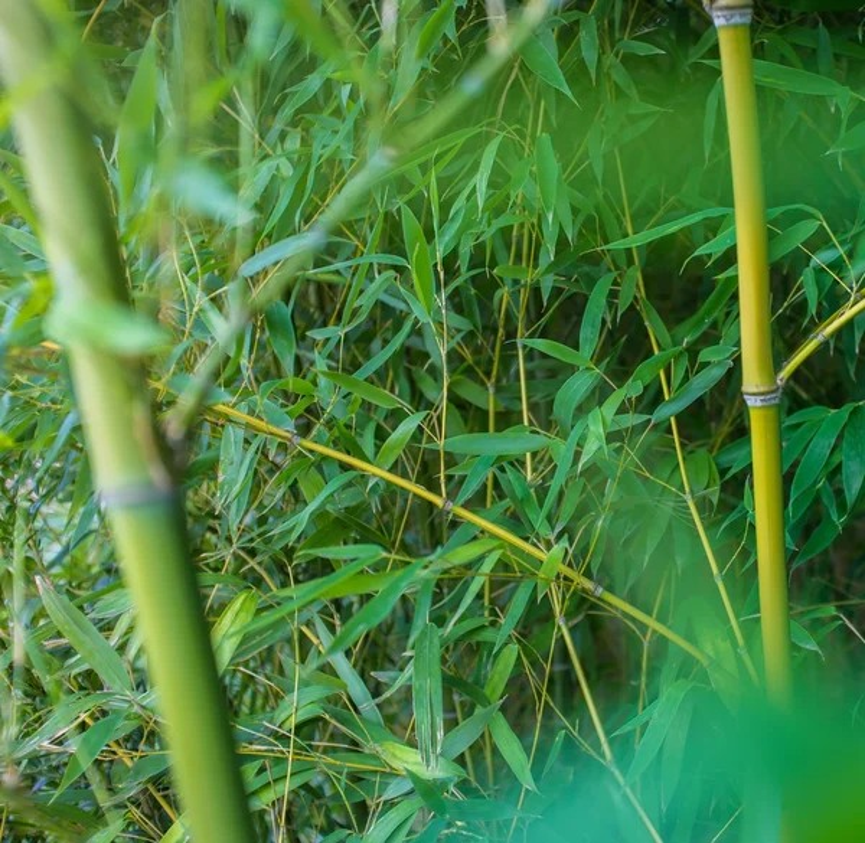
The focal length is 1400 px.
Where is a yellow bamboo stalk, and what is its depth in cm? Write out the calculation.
Pixel: (464, 516)
Opposite edges: (218, 404), (707, 659)
Span in the image = sqrt((707 - 218)^2 + (659 - 404)^2) = 551 px
True span: about 48.8 cm
Depth = focal length * true span / span in the image = 1400 * 48.8 / 551 = 124.0 cm
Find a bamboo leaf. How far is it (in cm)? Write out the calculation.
Pixel: (137, 118)
Opposite edges: (126, 198), (157, 18)
Span in the image = sqrt((157 - 126)^2 + (198 - 18)^2) = 183 px
True span: about 10.0 cm
Depth = focal length * true span / span in the image = 1400 * 10.0 / 183 = 76.5 cm
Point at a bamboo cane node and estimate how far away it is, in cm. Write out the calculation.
Pixel: (136, 496)
Opposite edges: (100, 499), (176, 492)
Span in the image = sqrt((176 - 100)^2 + (499 - 492)^2) = 76 px
True span: about 3.9 cm
Depth = focal length * true span / span in the image = 1400 * 3.9 / 76 = 71.8 cm
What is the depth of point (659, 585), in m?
1.58
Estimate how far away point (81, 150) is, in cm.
70.2
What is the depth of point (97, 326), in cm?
66.4
